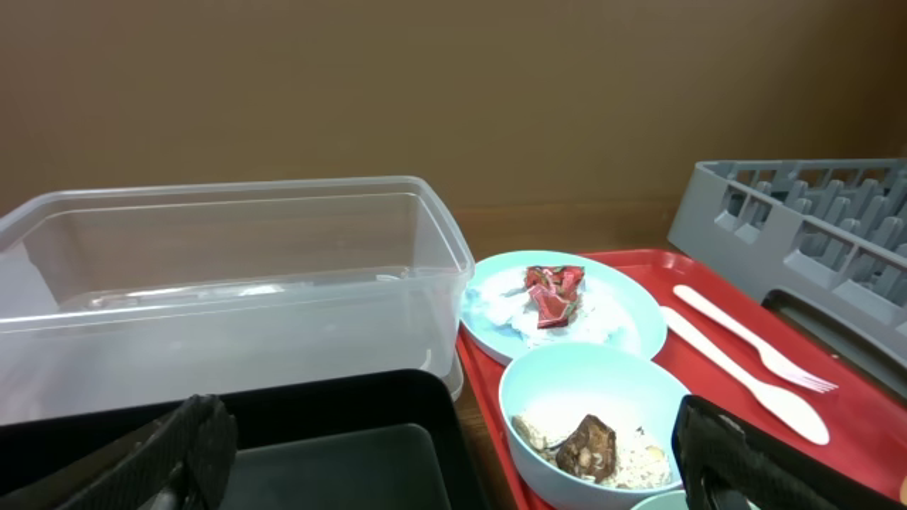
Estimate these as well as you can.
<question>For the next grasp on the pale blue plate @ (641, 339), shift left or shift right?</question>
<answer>right</answer>
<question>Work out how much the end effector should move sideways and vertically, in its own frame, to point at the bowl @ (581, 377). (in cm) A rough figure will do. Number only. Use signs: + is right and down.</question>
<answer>9, 14</answer>
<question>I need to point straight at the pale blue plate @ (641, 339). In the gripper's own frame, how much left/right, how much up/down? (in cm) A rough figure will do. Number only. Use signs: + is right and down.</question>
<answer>16, 16</answer>
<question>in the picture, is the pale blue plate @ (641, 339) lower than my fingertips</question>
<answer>no</answer>
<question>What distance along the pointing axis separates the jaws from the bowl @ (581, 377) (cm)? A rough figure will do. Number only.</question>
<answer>18</answer>
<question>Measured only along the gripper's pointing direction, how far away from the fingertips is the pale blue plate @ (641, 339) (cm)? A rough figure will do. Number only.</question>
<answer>25</answer>
